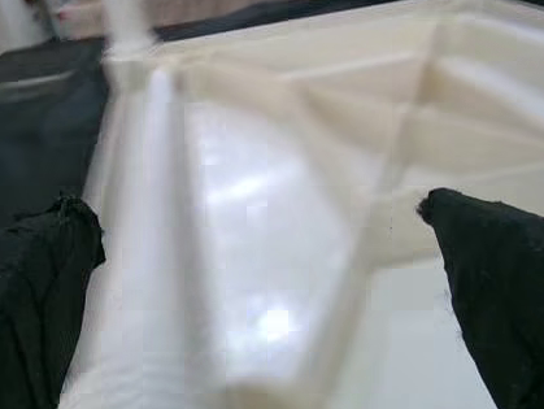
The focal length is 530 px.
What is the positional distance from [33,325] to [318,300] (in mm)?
141

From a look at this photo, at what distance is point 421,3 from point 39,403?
49.9 centimetres

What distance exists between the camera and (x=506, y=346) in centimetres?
8.3

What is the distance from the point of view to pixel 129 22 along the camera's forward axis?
45.0cm

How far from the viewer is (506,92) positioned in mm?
328

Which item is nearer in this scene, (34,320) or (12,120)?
(34,320)

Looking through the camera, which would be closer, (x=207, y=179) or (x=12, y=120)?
(x=207, y=179)

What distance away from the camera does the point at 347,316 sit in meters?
0.196

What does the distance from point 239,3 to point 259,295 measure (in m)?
0.896

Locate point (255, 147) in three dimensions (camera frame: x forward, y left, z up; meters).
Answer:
(0.311, 0.010, 0.033)

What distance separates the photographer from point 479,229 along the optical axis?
3.50 inches

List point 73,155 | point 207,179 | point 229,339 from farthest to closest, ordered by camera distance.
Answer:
point 73,155 → point 207,179 → point 229,339

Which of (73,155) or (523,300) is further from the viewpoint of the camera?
(73,155)

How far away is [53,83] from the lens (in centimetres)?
53.2

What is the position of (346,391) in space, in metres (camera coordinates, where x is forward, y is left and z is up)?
(0.165, -0.022, -0.056)

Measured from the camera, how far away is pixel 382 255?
0.217 meters

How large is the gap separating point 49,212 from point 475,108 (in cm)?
28.6

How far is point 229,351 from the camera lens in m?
0.184

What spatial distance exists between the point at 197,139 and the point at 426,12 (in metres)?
0.276

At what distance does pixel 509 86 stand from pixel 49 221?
33.0 cm

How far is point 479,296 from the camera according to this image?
0.090m

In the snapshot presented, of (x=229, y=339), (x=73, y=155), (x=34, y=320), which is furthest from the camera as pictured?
(x=73, y=155)

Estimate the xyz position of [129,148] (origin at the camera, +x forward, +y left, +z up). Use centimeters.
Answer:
(28.6, 7.8, 3.0)
